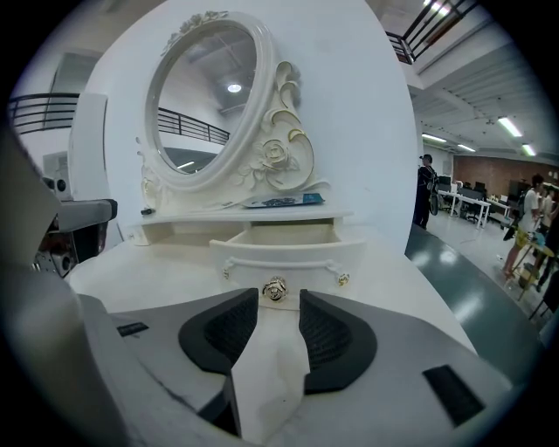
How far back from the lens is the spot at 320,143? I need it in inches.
Approx. 10.1in.
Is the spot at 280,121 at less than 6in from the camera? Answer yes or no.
No.
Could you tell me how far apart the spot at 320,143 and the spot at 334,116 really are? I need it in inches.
Approx. 2.9in.
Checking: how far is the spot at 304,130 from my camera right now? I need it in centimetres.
Approx. 24.7cm.
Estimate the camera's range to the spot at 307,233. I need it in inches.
Approx. 7.7in.
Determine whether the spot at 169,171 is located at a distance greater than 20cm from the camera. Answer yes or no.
Yes.
